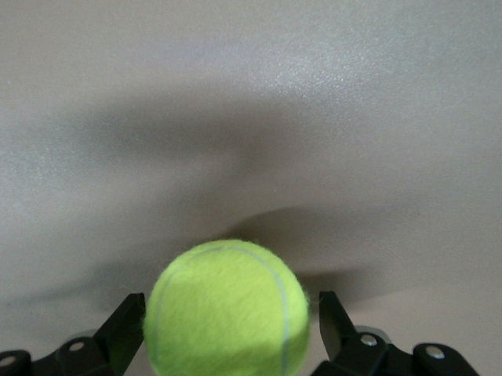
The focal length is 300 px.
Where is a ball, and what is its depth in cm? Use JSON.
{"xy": [227, 307], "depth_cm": 11.4}
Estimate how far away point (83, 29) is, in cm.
12.2
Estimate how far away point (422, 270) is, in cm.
14.5
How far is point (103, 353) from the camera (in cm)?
11.0
